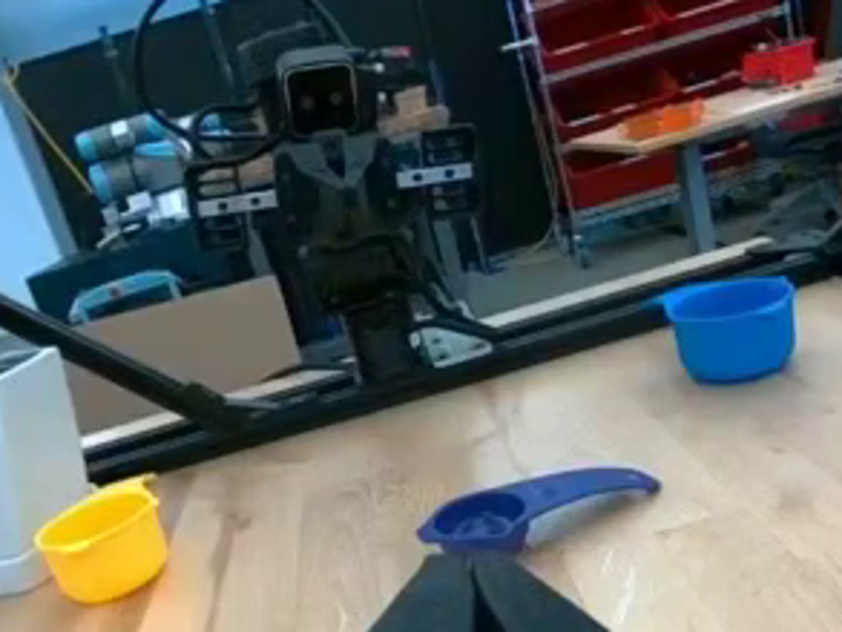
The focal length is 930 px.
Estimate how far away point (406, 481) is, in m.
0.601
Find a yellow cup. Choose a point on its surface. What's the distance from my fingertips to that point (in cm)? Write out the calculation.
Where the fingertips would meet: pixel (461, 586), depth ≈ 10.9 cm
Yellow cup: pixel (99, 544), depth ≈ 55.2 cm
Forward = object depth − fingertip depth = 55.2 − 10.9 = 44.3 cm
Right of the fingertips ≈ -17.3 cm
Down from the fingertips ≈ 5.1 cm
Distance = √(forward² + right² + down²) = √(44.3² + (-17.3)² + 5.1²) = 47.8 cm
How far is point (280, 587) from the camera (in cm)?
51.6
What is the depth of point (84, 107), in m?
3.756
